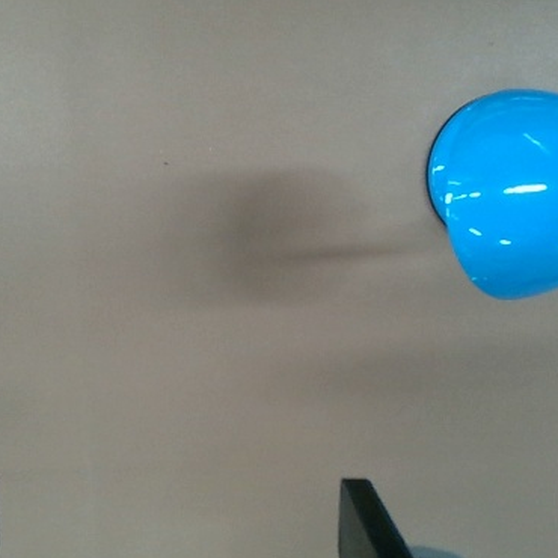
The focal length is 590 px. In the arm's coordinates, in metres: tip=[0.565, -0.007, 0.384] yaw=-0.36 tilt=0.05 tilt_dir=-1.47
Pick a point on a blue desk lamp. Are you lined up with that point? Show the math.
Blue desk lamp: pixel (524, 195)
Going straight down, the gripper lands at: (187, 276)
Offset right in the image ≈ 0.177 m
Offset up in the image ≈ 0.077 m
Image right, in the arm's axes = (cos(yaw), sin(yaw)) = (cos(-0.36), sin(-0.36)) = (0.936, -0.352)
Image up, in the arm's axes = (-sin(yaw), cos(yaw)) = (0.352, 0.936)
Move = offset right × image right + offset up × image up = 0.177 × (0.936, -0.352) + 0.077 × (0.352, 0.936) = (0.193, 0.010) m
Target = tip + move = (0.565, -0.007) + (0.193, 0.010) = (0.758, 0.003) m
Distance to move = √(0.193² + 0.010²) = 0.193 m
Lined up (within 0.02 m)? 0.193 ≥ 0.02, so no
